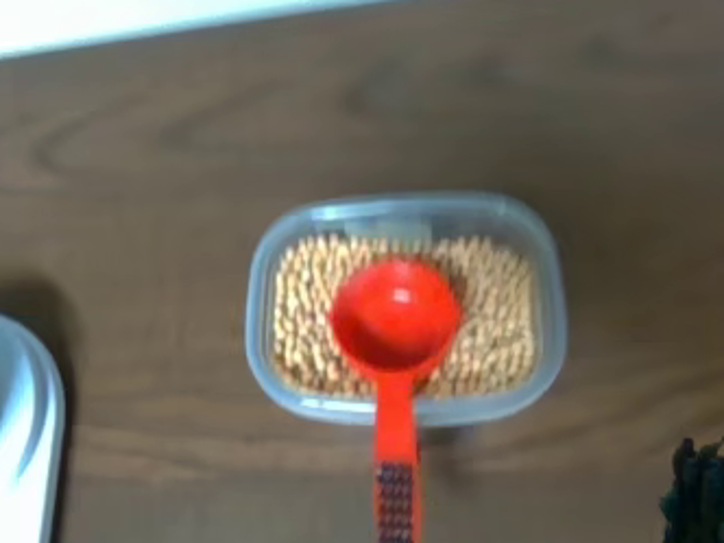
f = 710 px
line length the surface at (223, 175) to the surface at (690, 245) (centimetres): 30.1
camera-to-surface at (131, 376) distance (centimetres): 44.1
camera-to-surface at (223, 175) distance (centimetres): 49.3
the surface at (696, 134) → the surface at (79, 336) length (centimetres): 42.0
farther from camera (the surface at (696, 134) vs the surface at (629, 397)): surface at (696, 134)
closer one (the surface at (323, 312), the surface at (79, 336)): surface at (323, 312)
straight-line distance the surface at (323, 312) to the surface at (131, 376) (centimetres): 14.5
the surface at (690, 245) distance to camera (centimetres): 44.1
